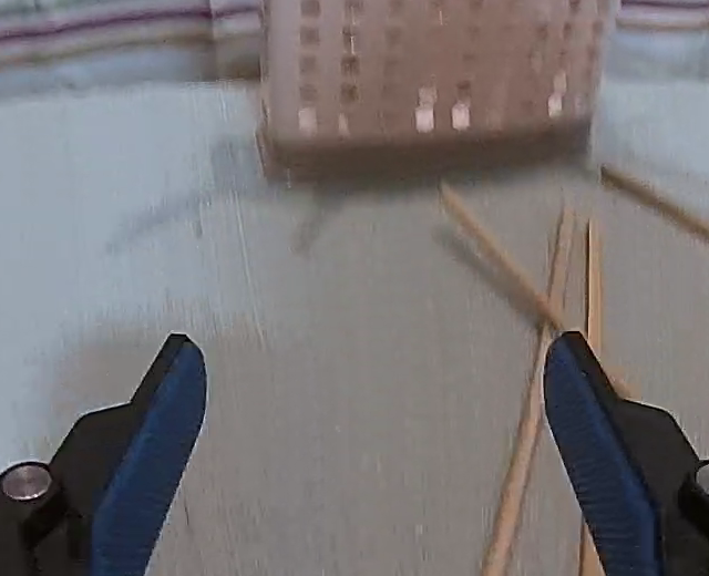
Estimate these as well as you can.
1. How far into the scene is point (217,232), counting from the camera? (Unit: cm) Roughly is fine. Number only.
30
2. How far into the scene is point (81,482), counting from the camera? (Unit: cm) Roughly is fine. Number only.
8
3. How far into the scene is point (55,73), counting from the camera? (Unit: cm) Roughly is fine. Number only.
49
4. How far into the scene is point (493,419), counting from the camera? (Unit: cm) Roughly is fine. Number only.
23
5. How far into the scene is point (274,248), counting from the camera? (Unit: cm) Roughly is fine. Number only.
30
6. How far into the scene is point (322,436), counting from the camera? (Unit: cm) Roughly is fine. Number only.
22
